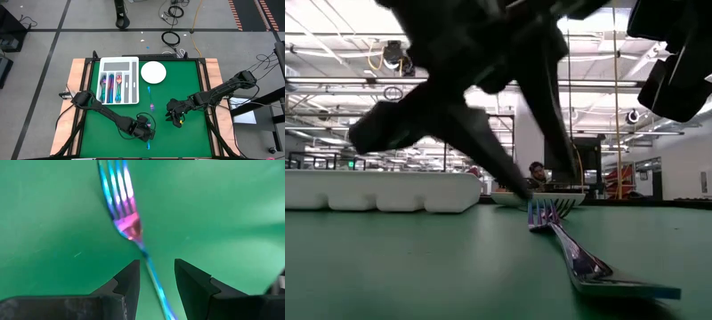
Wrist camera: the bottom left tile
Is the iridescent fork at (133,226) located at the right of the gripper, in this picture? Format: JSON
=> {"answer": false}
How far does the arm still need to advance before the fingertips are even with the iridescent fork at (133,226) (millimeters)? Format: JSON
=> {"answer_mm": 40}
